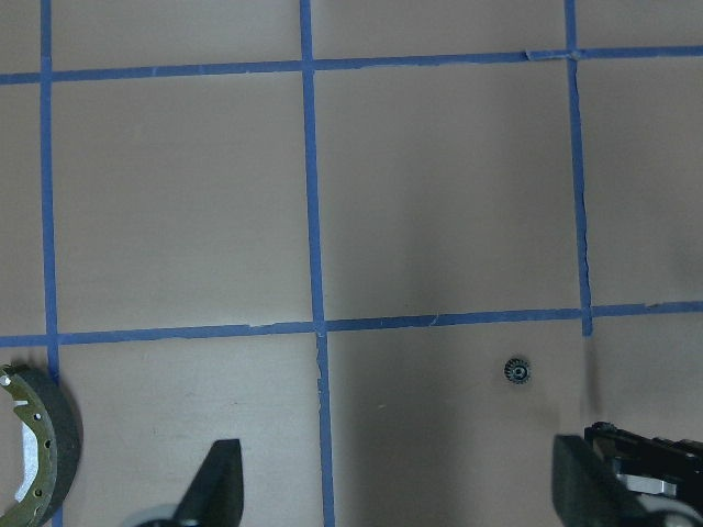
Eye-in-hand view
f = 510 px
> I'd like the distance from the camera to the point at (59, 296). Answer in centimeters.
46.0
> Could you estimate how far the point at (363, 123) is from the camera? Answer in centimeters.
46.9
> If you measured straight from the point at (363, 123) to the point at (341, 461) with a ruler, what would you get? Answer in centimeters.
30.8
> If I'm looking through this camera, how far away is the point at (381, 195)? Answer in centimeters.
46.7
> The point at (341, 461) — depth? Answer in centimeters.
45.7
> Taking depth into account, what's the distance between the point at (381, 195) and the point at (164, 257)? Answer in centimeters.
20.6
> What's the camera depth reading for the point at (164, 257)? Answer in centimeters.
46.2
